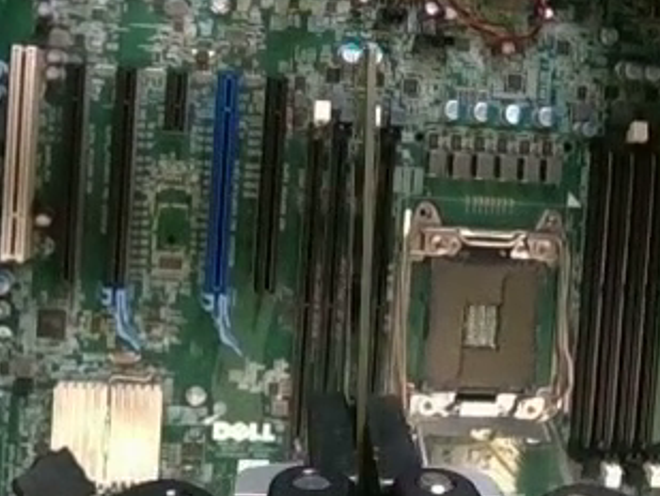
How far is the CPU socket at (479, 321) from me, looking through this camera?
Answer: 37.3 cm.
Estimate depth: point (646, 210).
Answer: 37.8 cm.
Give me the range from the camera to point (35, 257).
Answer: 34.2 cm.
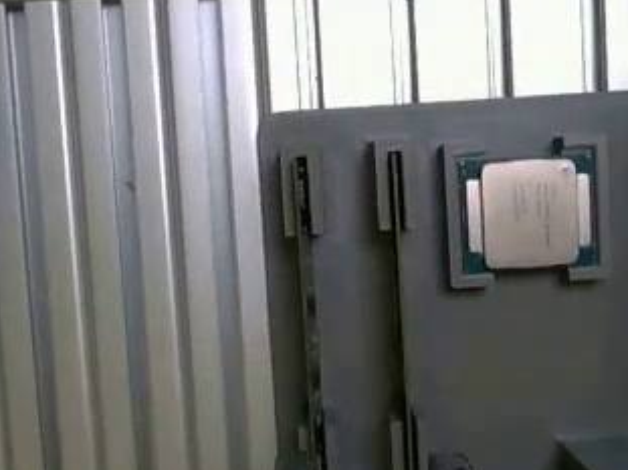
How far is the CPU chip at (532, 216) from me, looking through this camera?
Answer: 31.4 cm.
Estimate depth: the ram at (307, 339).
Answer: 31.5 cm.
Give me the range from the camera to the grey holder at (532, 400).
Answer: 33.2 cm.
